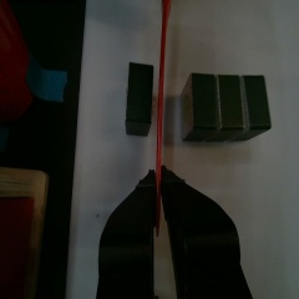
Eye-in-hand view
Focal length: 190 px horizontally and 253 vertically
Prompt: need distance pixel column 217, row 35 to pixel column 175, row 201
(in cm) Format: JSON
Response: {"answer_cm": 18.3}

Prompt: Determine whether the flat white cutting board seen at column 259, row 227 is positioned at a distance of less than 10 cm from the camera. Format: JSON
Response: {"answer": false}

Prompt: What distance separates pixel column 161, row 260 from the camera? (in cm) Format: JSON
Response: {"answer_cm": 17.6}

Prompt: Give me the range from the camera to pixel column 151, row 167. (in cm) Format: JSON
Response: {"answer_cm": 19.1}

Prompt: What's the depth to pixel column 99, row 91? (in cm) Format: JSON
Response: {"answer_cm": 19.7}

